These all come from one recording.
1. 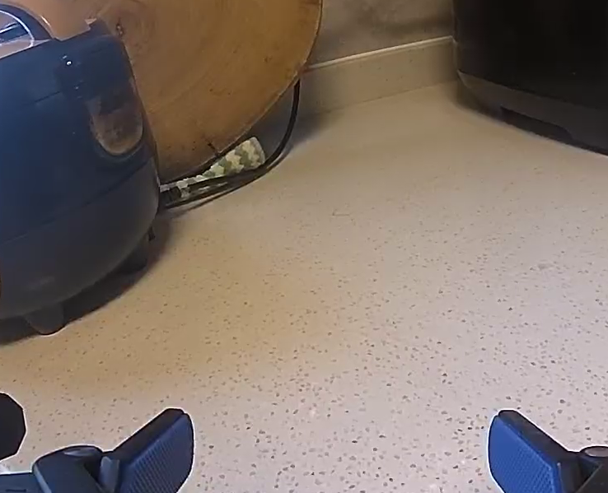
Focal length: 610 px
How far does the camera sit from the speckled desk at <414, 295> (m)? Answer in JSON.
{"result_m": 0.367}
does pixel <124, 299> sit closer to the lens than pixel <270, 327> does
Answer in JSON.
{"result": false}
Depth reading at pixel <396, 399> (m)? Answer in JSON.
{"result_m": 0.292}
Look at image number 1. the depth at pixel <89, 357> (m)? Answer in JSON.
{"result_m": 0.368}
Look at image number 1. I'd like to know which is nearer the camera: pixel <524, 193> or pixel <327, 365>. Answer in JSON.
{"result": "pixel <327, 365>"}
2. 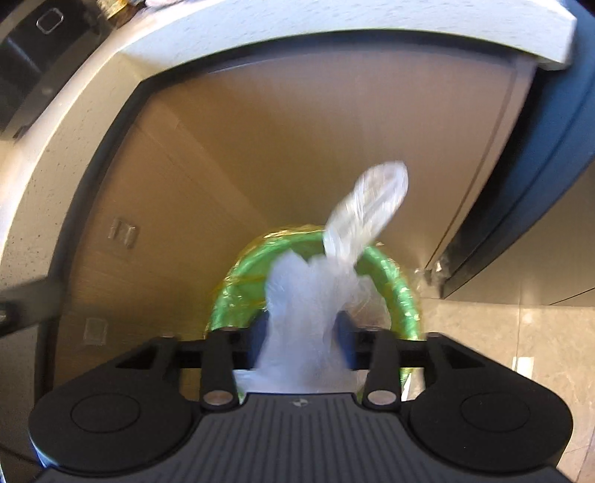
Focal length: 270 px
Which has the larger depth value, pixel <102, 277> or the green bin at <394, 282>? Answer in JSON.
{"result": "green bin at <394, 282>"}
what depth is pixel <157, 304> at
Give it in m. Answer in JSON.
{"result_m": 0.335}
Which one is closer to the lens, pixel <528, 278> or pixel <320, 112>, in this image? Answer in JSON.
{"result": "pixel <320, 112>"}
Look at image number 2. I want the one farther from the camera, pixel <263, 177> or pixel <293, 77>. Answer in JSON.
{"result": "pixel <263, 177>"}
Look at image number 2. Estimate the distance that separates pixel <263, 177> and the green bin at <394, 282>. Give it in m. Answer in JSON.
{"result_m": 0.272}
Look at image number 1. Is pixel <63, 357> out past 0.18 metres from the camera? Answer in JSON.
{"result": true}
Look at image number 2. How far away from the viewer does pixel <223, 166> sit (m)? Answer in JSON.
{"result_m": 0.429}
